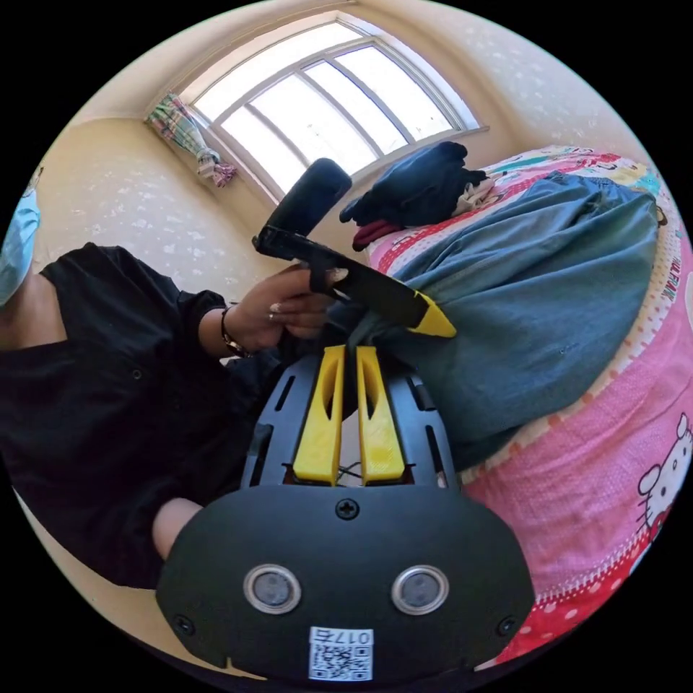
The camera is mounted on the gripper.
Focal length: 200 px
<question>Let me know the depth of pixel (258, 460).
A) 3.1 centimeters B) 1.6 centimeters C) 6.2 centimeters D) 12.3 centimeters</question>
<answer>C</answer>
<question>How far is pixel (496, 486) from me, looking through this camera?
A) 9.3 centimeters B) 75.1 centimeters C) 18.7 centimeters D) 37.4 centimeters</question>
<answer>A</answer>
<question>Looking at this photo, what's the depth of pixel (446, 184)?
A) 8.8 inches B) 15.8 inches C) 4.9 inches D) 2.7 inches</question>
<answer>B</answer>
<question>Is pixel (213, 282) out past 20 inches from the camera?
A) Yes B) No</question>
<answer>A</answer>
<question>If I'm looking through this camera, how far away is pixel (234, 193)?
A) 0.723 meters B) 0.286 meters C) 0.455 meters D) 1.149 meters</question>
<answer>D</answer>
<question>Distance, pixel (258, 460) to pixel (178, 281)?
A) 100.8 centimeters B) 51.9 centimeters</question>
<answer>A</answer>
